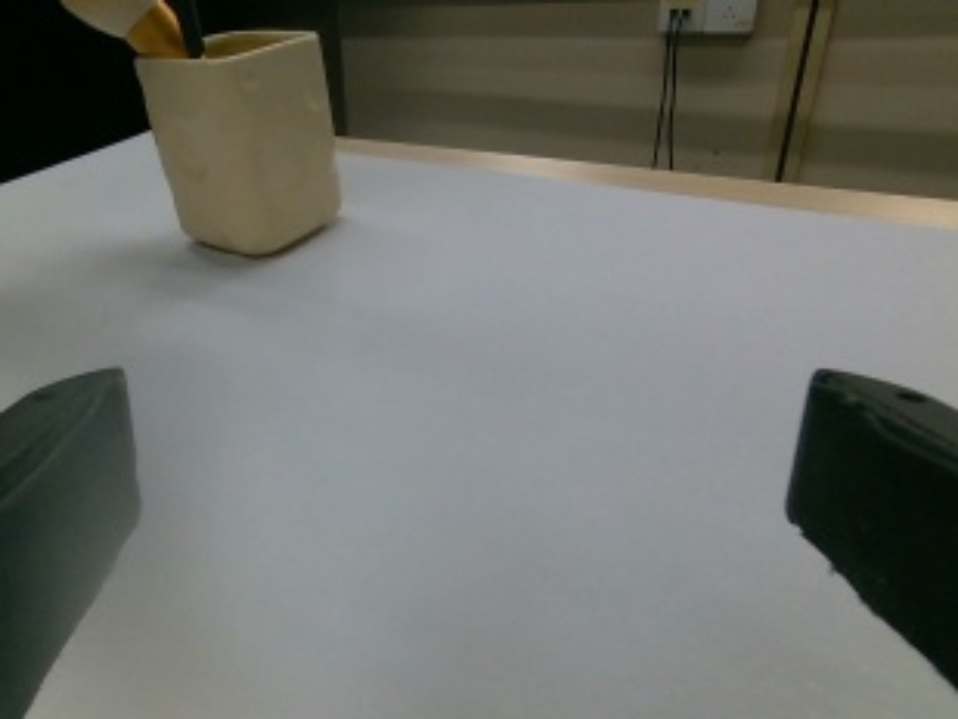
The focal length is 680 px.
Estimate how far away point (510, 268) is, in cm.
34.5
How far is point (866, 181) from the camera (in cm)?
128.9
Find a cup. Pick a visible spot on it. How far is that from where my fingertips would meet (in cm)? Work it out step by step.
Where the fingertips would meet: pixel (451, 385), depth ~ 11.2 cm
Cup: pixel (237, 103), depth ~ 33.4 cm
Ahead = object depth - fingertip depth = 33.4 - 11.2 = 22.2 cm
Right of the fingertips ~ -8.9 cm
Down from the fingertips ~ -12.7 cm
Straight-line distance = sqrt(ahead**2 + right**2 + down**2) = sqrt(22.2**2 + (-8.9)**2 + (-12.7)**2) = 27.1 cm
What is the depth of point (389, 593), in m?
0.186
